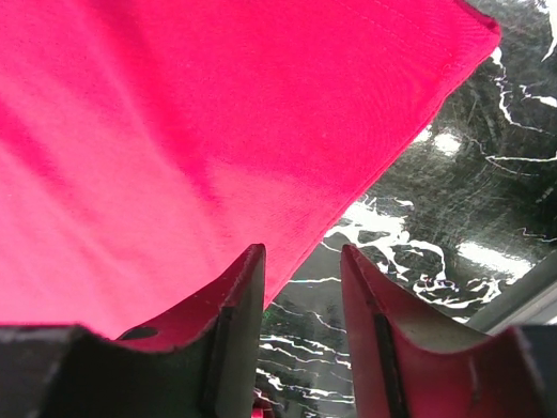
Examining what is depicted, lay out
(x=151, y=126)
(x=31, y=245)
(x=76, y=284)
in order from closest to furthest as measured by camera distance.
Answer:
(x=151, y=126) → (x=31, y=245) → (x=76, y=284)

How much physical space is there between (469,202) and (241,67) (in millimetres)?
120

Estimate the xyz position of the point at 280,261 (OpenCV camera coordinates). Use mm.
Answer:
(1, 29, 235)

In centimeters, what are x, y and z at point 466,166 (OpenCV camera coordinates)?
(8.3, -1.9, 17.8)

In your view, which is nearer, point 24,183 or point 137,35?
point 137,35

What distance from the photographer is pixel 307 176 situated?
0.192 metres

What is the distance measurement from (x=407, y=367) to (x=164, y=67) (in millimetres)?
146

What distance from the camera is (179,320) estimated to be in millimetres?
85

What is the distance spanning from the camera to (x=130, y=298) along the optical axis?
281mm

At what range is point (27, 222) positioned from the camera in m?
0.240

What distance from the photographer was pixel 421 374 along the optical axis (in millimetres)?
49

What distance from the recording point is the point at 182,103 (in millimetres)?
174

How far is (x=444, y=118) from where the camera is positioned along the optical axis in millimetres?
164

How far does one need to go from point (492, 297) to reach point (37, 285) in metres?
0.287

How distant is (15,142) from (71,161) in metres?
0.025

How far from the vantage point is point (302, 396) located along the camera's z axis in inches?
14.09

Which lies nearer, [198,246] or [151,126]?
[151,126]

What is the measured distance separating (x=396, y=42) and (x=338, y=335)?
0.667ft

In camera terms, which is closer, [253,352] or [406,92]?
[253,352]

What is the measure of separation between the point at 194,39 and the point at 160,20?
1.3 cm

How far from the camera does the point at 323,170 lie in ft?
0.615

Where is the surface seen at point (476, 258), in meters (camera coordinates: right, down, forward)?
(0.105, 0.026, 0.216)

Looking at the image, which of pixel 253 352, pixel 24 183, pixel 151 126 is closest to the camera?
pixel 253 352
